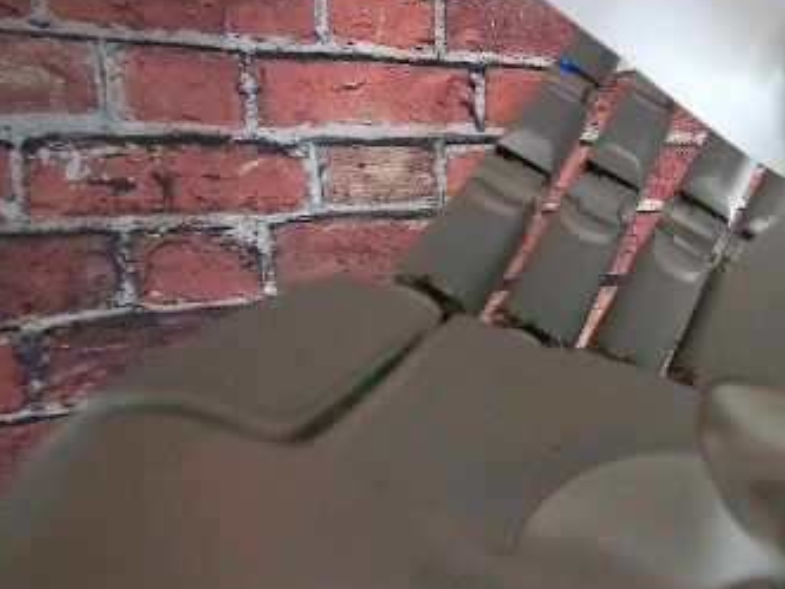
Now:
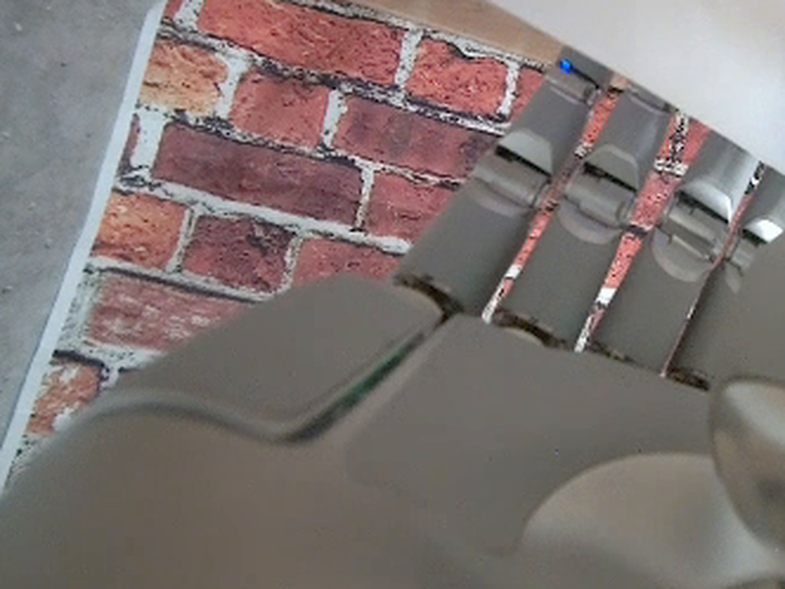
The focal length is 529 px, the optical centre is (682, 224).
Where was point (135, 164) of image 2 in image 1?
out of view
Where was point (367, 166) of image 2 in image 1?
out of view
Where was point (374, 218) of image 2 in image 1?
out of view
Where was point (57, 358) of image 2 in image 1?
out of view
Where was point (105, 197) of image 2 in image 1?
out of view
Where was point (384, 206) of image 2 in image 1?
out of view
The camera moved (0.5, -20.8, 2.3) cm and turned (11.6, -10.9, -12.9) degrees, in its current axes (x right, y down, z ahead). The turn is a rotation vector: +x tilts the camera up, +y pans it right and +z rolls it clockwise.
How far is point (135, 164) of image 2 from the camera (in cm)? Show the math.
Match in image 1: out of view, so can't triangulate
Estimated depth: about 48.1 cm
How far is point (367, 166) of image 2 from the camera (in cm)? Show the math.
Match in image 1: out of view, so can't triangulate
Estimated depth: about 52.1 cm
